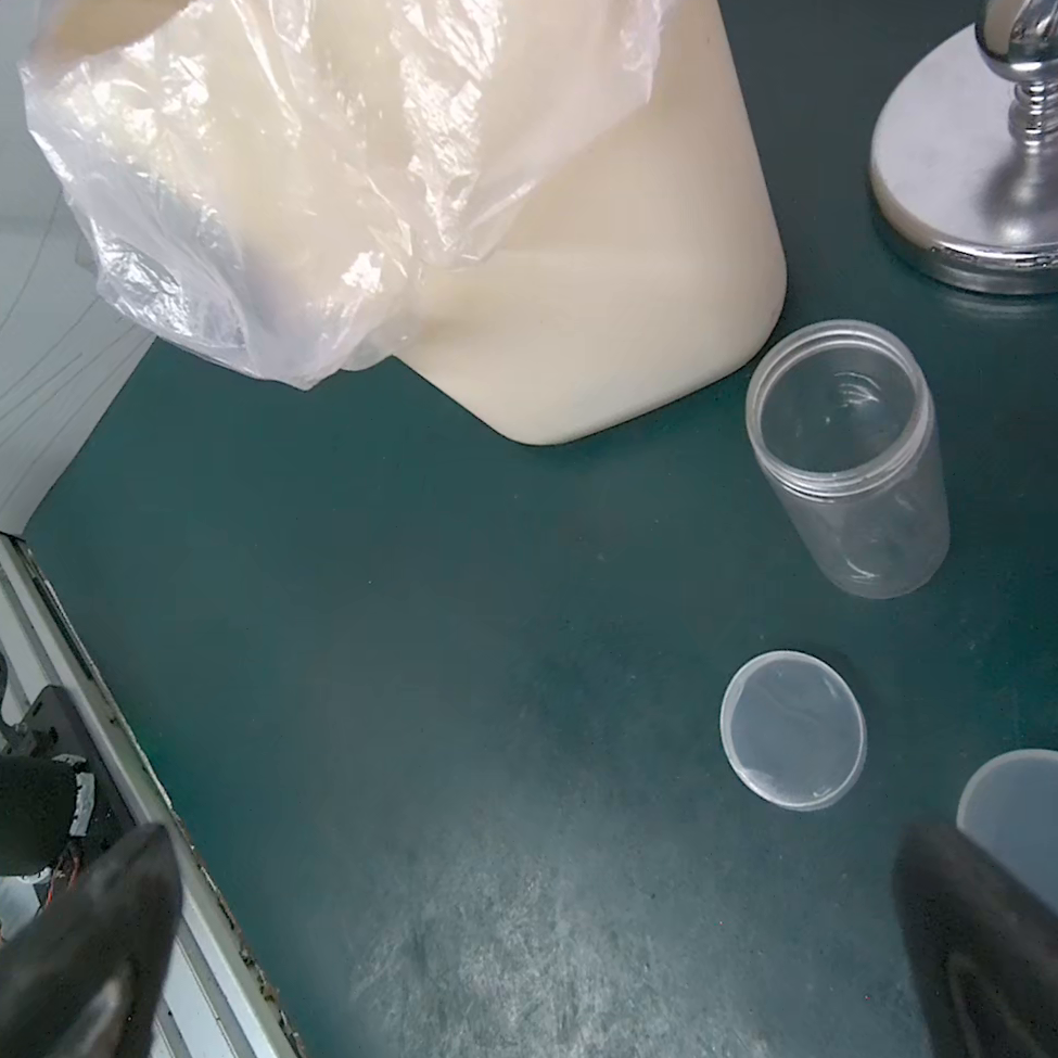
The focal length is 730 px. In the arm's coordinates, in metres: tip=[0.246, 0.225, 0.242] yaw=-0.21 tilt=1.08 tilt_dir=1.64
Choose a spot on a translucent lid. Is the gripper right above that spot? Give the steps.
Translucent lid: pixel (791, 714)
Spot straight below the gripper: (823, 907)
Error right in the picture ≈ 0.001 m
Error up in the picture ≈ 0.064 m
Picture right, in the arm's axes = (cos(yaw), sin(yaw)) = (cos(-0.21), sin(-0.21)) = (0.978, -0.208)
Picture up, in the arm's axes = (-sin(yaw), cos(yaw)) = (0.208, 0.978)
Move = error right × picture right + error up × picture up = 0.001 × (0.978, -0.208) + 0.064 × (0.208, 0.978) = (0.014, 0.062) m
Goal = tip + move = (0.246, 0.225) + (0.014, 0.062) = (0.260, 0.287) m
Length of the move = √(0.014² + 0.062²) = 0.064 m
Lined up (within 0.02 m)? 0.064 ≥ 0.02, so no
